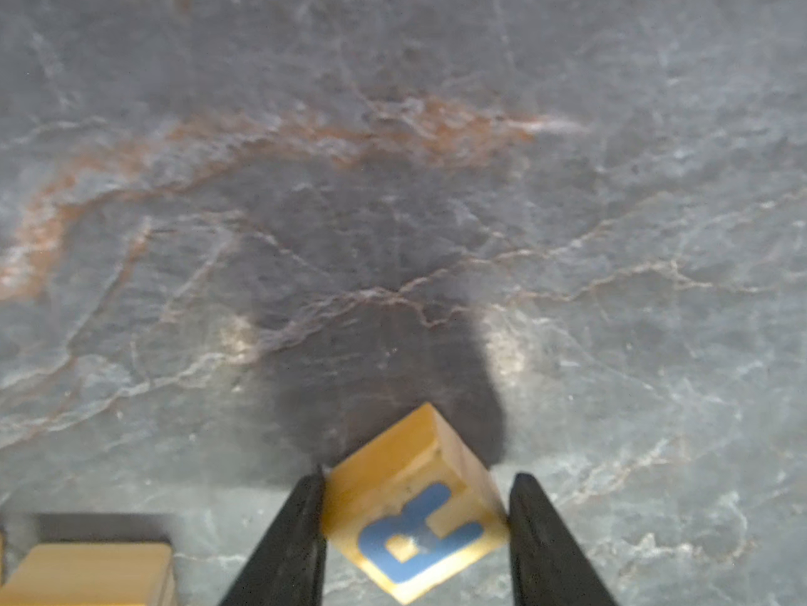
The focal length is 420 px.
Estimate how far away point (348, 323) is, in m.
0.087
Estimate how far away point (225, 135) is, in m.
0.073
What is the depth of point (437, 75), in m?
0.073
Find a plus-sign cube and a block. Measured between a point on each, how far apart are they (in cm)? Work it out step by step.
Plus-sign cube: pixel (81, 591), depth ≈ 8.9 cm
Block: pixel (411, 511), depth ≈ 8.6 cm
Gap across the image ≈ 7.2 cm
Depth gap = 8.9 - 8.6 = 0.3 cm
Total distance = √(gap across the image² + depth gap²) = √(7.2² + 0.3²) = 7.2 cm
